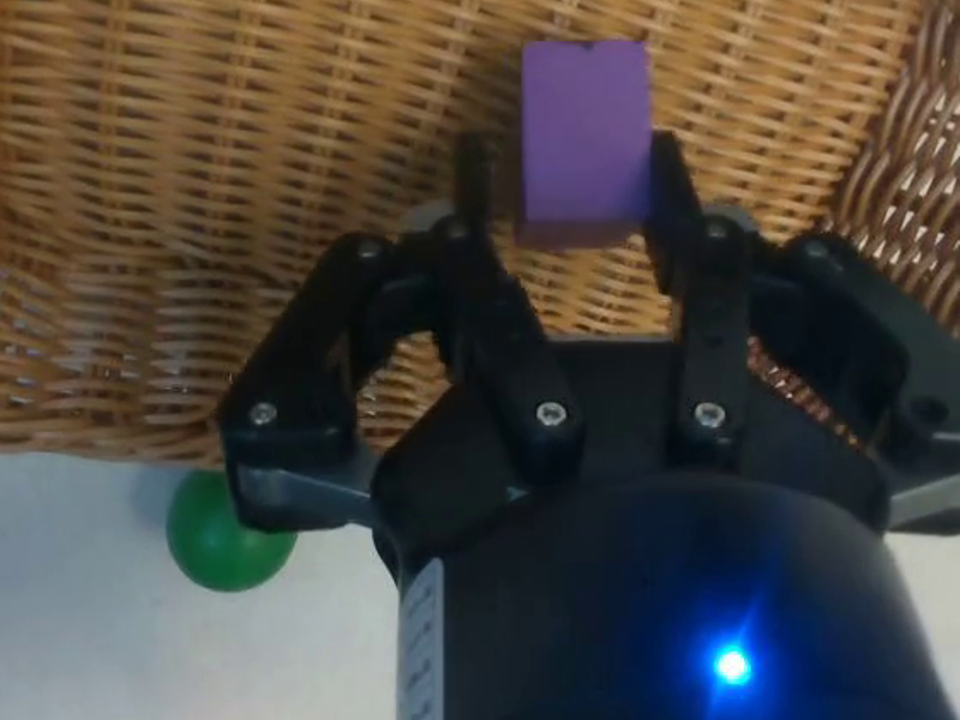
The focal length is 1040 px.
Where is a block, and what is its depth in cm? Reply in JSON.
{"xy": [587, 108], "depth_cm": 22.4}
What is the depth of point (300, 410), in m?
0.155
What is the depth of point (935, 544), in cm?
42.5
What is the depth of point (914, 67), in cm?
28.7
